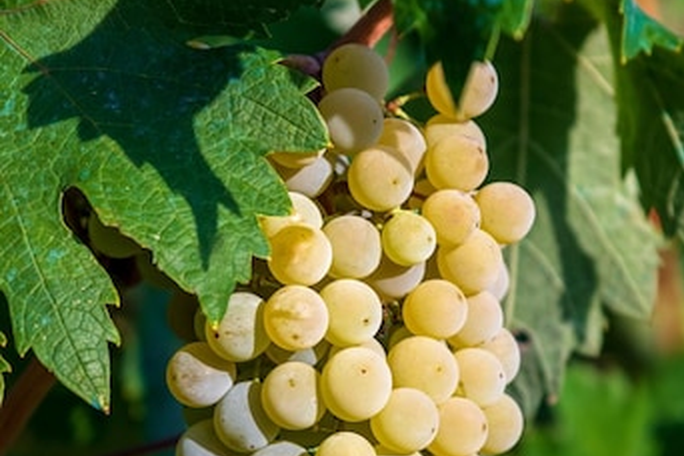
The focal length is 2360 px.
### The vine leaf at pixel <569, 193> is how far from the camera? Give it in inches. Leave out the unit.
26.4

